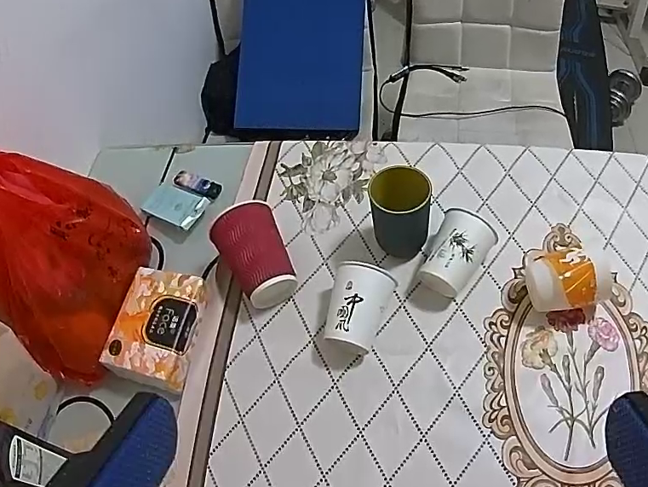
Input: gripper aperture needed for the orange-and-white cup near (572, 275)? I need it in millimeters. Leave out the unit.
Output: 68
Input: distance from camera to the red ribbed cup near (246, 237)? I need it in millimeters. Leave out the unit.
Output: 600
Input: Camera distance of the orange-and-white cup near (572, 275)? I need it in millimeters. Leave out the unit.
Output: 561
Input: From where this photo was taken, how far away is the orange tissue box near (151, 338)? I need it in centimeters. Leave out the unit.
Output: 55.1
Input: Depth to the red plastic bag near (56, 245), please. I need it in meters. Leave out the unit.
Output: 0.518
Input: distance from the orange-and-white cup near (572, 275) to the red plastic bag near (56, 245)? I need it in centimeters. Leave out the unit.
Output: 59.6
